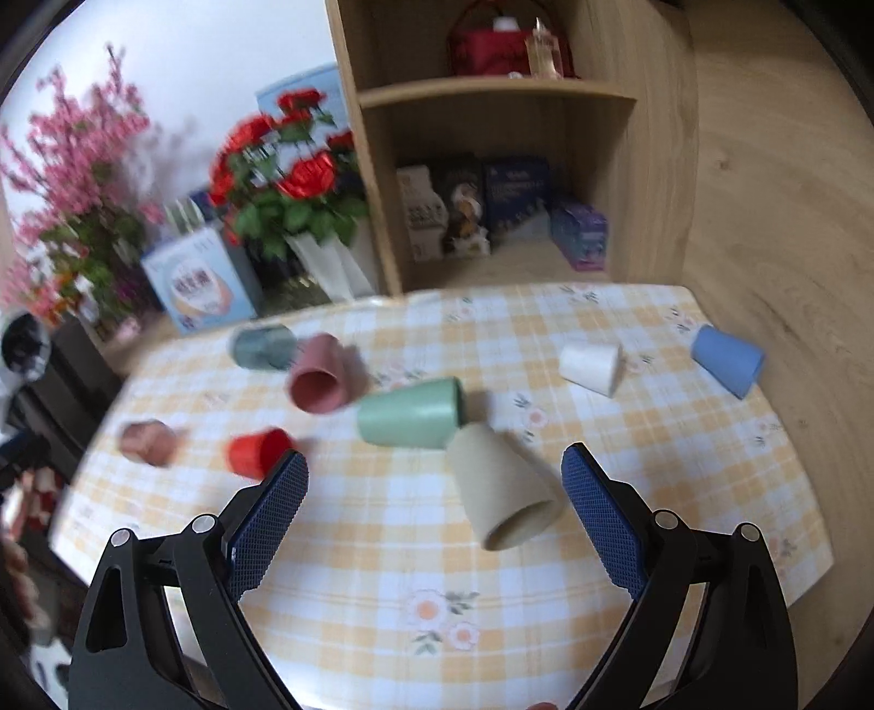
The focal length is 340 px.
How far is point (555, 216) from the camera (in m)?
0.689
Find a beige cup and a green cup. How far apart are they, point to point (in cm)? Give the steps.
Beige cup: pixel (503, 491), depth ≈ 24.0 cm
Green cup: pixel (410, 412), depth ≈ 32.3 cm
Difference across the image ≈ 9.0 cm
Depth difference = 32.3 − 24.0 = 8.3 cm
Total distance = √(difference across the image² + depth difference²) = √(9.0² + 8.3²) = 12.2 cm
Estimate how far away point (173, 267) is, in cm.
59.9
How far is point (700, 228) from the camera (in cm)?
41.2
